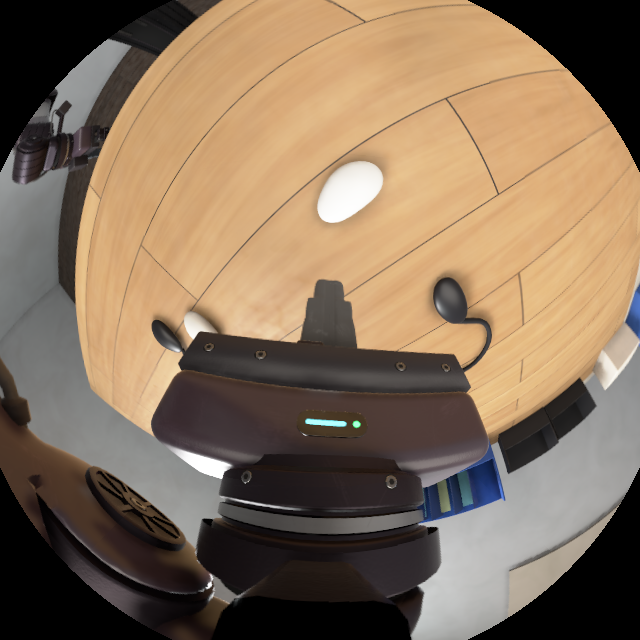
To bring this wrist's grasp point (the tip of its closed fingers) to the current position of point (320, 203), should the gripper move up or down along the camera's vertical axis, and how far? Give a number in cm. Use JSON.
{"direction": "up", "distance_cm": 10.0}

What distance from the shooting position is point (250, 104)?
13.8 centimetres

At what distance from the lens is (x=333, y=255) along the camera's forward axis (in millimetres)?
250

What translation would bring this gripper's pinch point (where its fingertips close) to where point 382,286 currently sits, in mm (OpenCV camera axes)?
(76, -22, 109)

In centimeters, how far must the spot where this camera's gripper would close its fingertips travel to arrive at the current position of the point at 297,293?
12.8

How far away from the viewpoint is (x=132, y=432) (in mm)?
1352

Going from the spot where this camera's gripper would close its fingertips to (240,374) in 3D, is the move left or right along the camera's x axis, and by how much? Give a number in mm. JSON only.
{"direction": "left", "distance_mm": 32}

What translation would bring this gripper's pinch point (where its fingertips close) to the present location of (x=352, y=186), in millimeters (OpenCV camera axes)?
(25, -109, 16)

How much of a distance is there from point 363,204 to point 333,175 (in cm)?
4.4

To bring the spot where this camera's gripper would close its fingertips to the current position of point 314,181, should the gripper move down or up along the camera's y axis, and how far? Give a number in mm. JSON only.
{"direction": "up", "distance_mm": 129}

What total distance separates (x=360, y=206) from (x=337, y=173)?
0.140ft

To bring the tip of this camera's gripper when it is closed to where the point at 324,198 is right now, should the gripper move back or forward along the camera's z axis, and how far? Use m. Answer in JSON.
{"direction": "forward", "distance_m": 0.032}

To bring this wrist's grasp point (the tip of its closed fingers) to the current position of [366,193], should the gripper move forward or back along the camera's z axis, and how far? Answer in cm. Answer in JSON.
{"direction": "forward", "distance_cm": 1.9}

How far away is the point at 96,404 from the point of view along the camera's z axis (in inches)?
45.15

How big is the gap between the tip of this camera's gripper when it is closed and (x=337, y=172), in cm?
13.0

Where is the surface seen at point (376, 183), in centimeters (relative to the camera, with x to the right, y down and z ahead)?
(5.7, -13.7, 17.7)

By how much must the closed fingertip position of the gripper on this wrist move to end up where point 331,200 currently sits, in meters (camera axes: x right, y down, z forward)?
(0.005, -0.099, 0.029)

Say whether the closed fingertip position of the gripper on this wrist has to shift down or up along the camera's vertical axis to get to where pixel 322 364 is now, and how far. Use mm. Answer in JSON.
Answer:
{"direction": "down", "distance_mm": 37}

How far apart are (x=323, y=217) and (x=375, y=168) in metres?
0.078

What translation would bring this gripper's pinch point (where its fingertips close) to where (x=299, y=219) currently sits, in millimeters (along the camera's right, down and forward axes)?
(-30, -93, 62)
